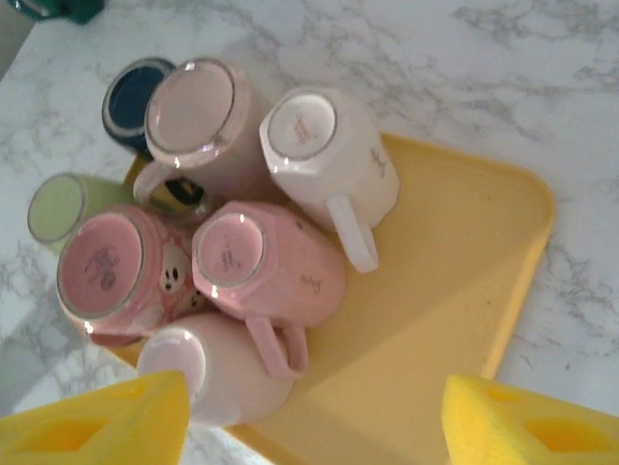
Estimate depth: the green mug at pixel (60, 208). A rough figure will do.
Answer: Looks like 32 centimetres.
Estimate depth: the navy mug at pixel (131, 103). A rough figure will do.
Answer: Looks like 35 centimetres.
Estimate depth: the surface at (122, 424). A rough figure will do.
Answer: Looks like 7 centimetres.
